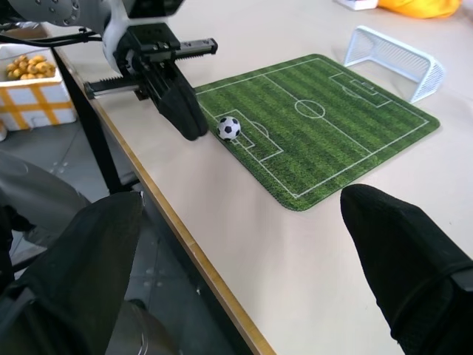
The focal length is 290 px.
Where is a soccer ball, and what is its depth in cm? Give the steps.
Location: (229, 129)
Opposite edges: (229, 116), (229, 140)
Apparent size = 140 - 116 = 24 px
Real size ≈ 2.3 cm
Depth = focal length · real size / apparent size = 290 · 2.3 / 24 = 27.8 cm
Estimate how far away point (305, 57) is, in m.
0.430
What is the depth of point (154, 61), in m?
0.252
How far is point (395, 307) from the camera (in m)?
0.073
